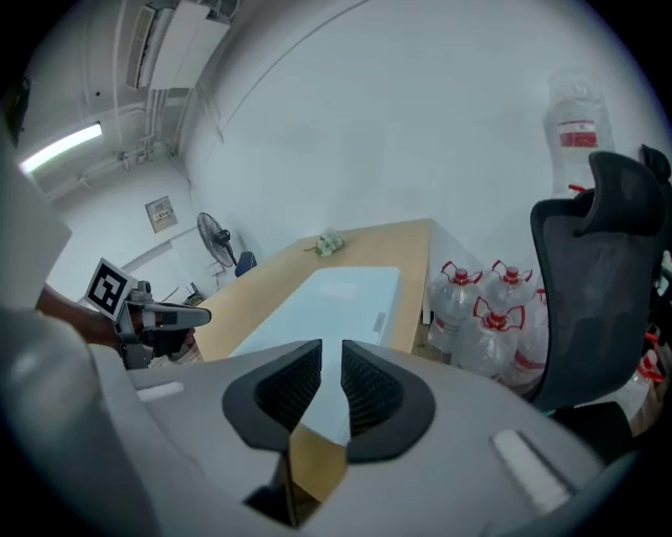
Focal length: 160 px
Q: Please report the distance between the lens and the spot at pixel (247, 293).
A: 64.1cm.
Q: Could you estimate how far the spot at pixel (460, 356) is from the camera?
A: Depth: 52.8cm.
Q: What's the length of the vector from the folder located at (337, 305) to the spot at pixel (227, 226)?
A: My estimate is 233.1cm.
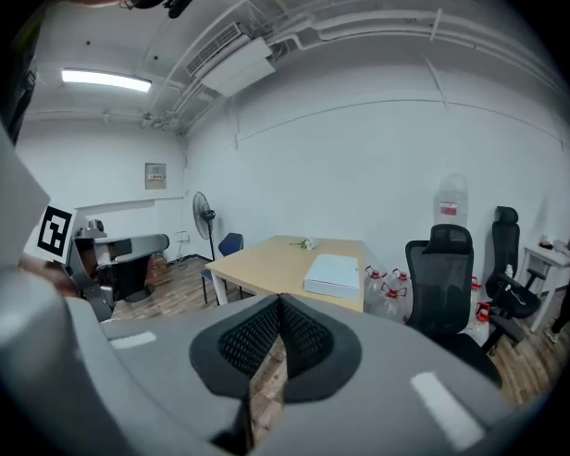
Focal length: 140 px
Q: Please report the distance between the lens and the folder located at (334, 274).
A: 61.9cm.
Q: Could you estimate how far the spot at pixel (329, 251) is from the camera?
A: Depth: 109.5cm.
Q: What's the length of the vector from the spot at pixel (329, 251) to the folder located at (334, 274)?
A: My estimate is 49.5cm.
